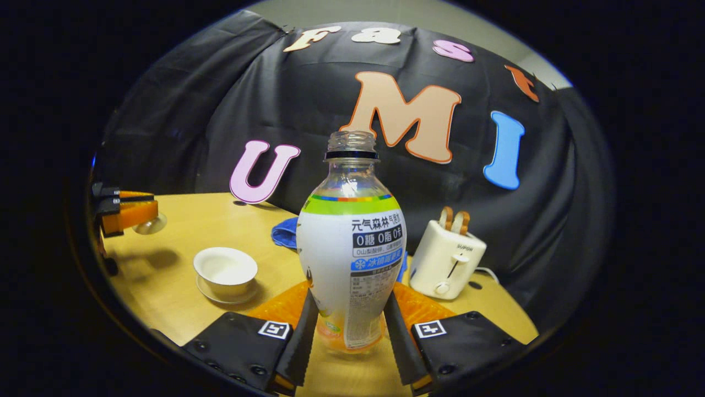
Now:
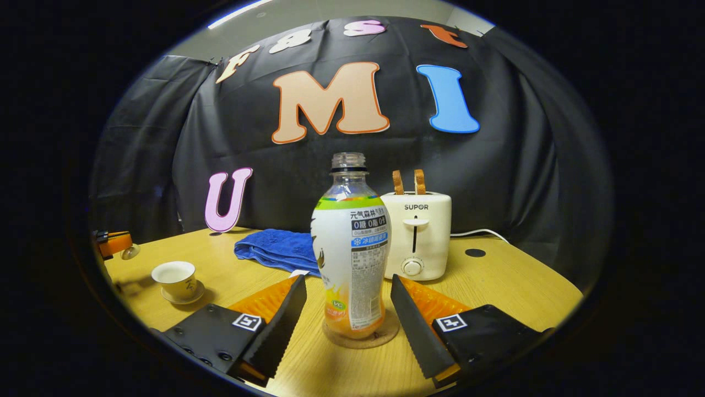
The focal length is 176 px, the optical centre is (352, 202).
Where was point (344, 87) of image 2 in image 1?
[425, 109]
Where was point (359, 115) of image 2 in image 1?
[429, 142]
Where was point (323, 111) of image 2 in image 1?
[398, 125]
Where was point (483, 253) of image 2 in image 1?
[480, 287]
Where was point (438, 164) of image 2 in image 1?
[474, 208]
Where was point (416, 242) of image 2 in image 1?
[452, 272]
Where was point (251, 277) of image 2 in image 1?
[292, 270]
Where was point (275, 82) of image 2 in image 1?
[358, 76]
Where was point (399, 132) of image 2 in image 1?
[455, 168]
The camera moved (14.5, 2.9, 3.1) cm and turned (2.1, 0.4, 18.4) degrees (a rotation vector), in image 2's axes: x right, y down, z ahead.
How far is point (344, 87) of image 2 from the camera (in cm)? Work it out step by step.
Match in image 1: (425, 109)
Lens distortion: too large to triangulate
Depth by eye ≈ 45.7 cm
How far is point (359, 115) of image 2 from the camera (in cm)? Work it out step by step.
Match in image 1: (429, 142)
Lens distortion: too large to triangulate
Depth by eye ≈ 48.1 cm
